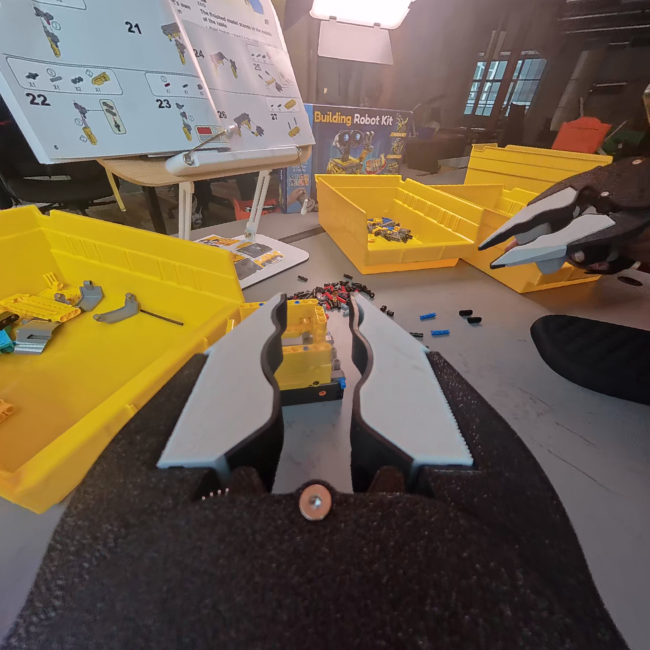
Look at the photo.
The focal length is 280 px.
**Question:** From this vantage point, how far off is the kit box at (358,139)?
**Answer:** 662 mm

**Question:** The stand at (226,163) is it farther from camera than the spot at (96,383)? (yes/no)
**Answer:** Yes

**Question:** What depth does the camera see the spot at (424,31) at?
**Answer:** 649 mm

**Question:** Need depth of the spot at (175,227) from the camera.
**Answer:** 2404 mm

